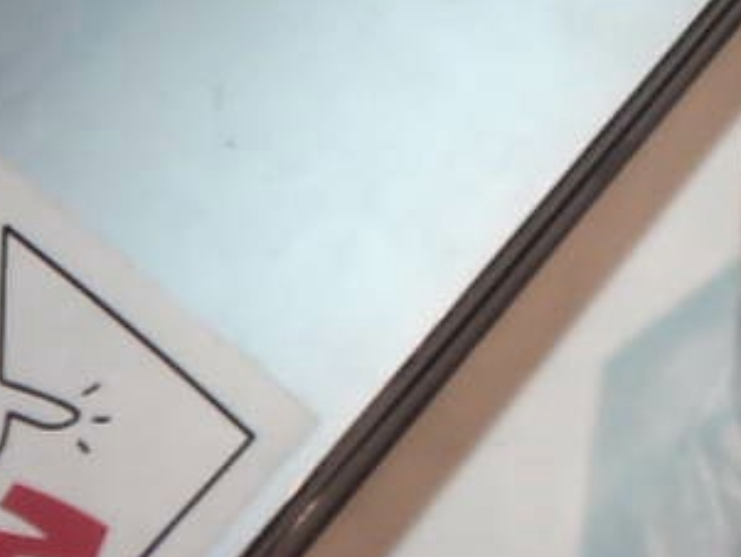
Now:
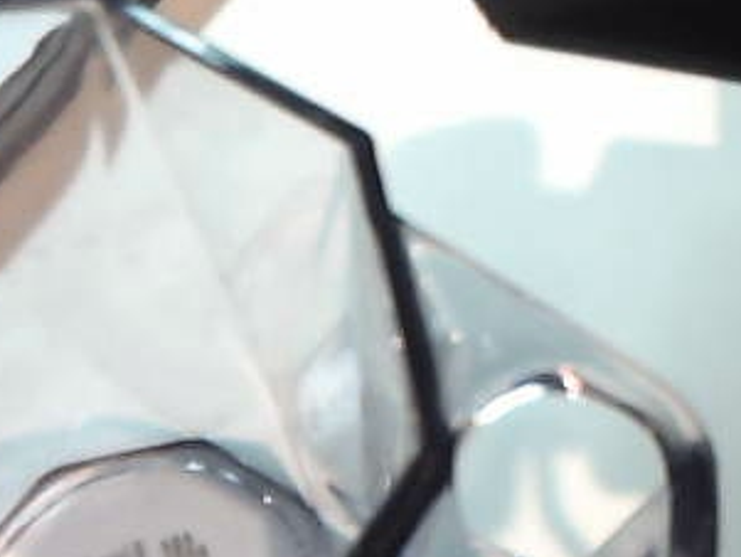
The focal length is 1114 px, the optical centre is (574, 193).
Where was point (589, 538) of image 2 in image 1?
out of view
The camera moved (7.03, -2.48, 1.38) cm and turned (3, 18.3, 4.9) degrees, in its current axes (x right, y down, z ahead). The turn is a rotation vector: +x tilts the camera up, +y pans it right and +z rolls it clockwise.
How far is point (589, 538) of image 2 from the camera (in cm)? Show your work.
In image 1: out of view, so can't triangulate
Depth ≈ 19.3 cm
